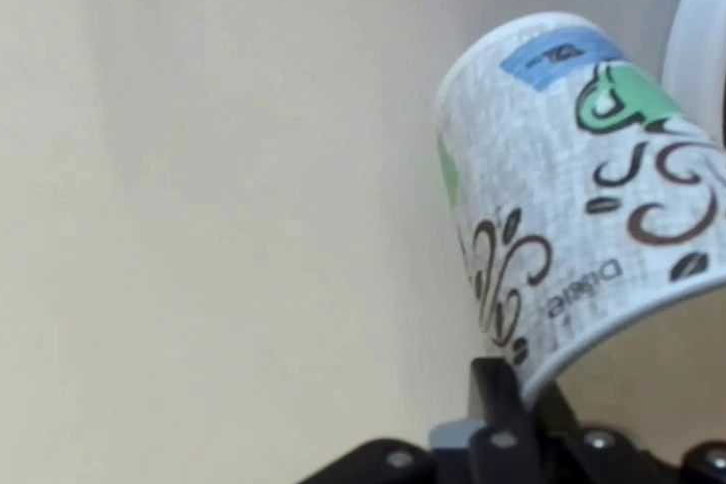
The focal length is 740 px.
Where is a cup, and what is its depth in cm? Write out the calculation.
Pixel: (579, 185)
Endpoints: (519, 381), (723, 150)
Size in pixels = sqrt((723 - 519)**2 + (381 - 150)**2) = 308 px
True size ~ 6.5 cm
Distance = focal length * true size / size in pixels = 740 * 6.5 / 308 = 15.6 cm
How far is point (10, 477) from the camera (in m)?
0.272
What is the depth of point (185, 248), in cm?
27.9
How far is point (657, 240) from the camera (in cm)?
14.0
